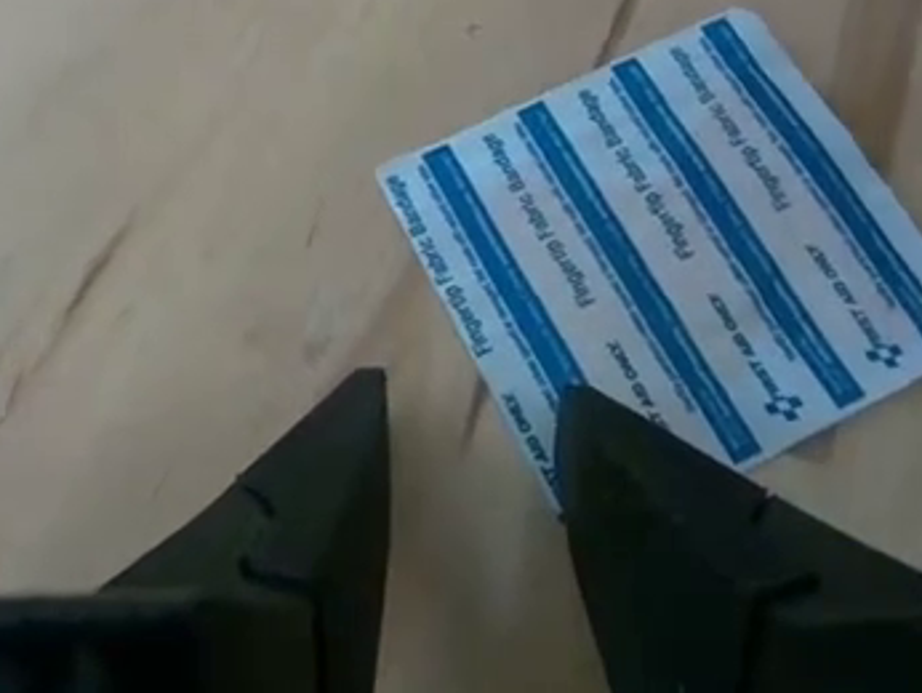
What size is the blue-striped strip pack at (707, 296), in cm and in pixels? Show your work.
Actual size ≈ 5.3 cm
Endpoints: (591, 74), (786, 447)
Size in the image = √((786 - 591)² + (447 - 74)²) = 421 px
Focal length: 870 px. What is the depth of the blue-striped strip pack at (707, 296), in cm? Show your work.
Depth = focal length · actual size / size in the image = 870 · 5.3 / 421 = 11.0 cm
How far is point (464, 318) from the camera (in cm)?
10.3
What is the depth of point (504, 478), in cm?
9.7
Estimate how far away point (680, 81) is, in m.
0.115
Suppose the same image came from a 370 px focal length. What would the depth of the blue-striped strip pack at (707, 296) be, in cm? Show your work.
Depth = focal length · actual size / size in the image = 370 · 5.3 / 421 = 4.7 cm
